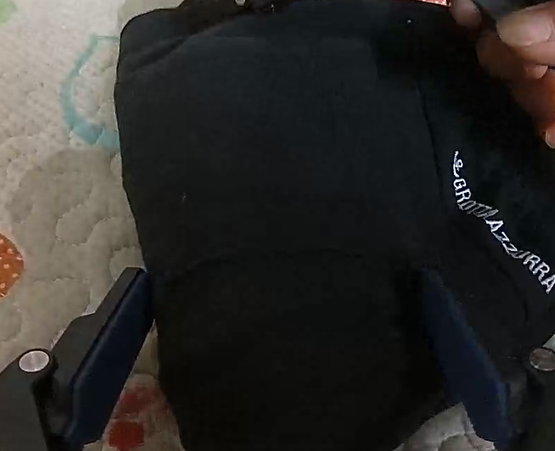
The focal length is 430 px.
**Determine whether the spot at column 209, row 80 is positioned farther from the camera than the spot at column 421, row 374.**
yes

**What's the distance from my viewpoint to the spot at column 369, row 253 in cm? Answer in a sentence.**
The spot at column 369, row 253 sits 11.8 cm from the camera.

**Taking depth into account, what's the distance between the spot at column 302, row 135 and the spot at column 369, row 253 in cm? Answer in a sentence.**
The distance of the spot at column 302, row 135 from the spot at column 369, row 253 is about 4.1 cm.

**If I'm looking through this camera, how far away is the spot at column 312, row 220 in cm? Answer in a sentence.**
The spot at column 312, row 220 sits 11.9 cm from the camera.

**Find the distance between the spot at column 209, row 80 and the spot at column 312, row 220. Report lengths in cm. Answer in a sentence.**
The segment joining the spot at column 209, row 80 and the spot at column 312, row 220 has a length of 5.8 cm.

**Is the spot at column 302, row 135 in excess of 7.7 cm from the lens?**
yes

